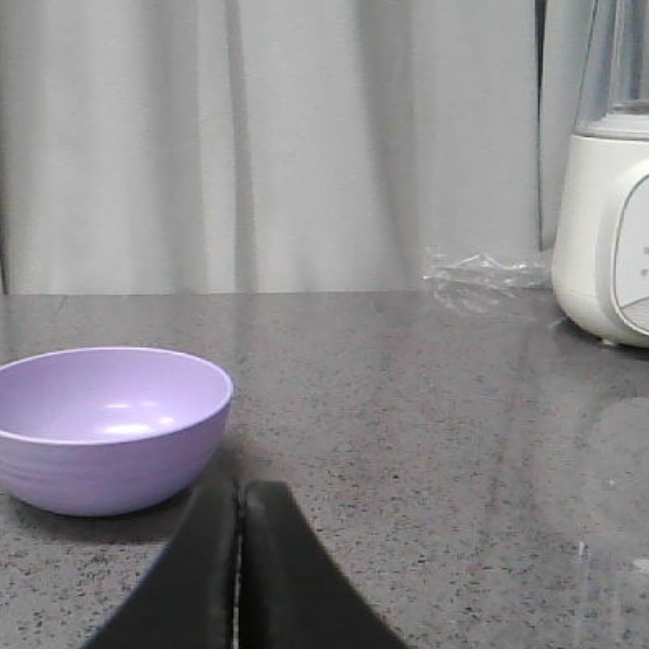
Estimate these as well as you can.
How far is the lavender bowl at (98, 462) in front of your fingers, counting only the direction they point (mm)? The approach-axis offset between the TCP and the lavender bowl at (98, 462) is 212 mm.
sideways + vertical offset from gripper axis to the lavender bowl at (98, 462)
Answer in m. To line the gripper up with the lavender bowl at (98, 462) in its own frame, it should move 0.060 m left and 0.107 m down.
